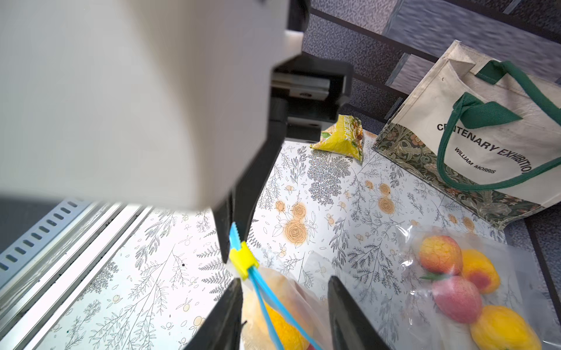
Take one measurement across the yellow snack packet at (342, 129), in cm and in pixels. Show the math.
Physical size ≈ 9.7 cm
Edges: (336, 152), (347, 115)
Size in the image = √((347 − 336)² + (152 − 115)²) = 39 px
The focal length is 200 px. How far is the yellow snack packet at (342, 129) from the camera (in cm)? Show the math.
Depth = focal length × physical size ÷ size in the image = 200 × 9.7 ÷ 39 = 49.7 cm
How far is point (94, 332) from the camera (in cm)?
25.3
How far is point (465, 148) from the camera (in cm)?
37.6
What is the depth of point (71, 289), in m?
0.271
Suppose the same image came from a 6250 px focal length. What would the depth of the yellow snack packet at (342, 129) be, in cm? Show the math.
Depth = focal length × physical size ÷ size in the image = 6250 × 9.7 ÷ 39 = 1554.5 cm
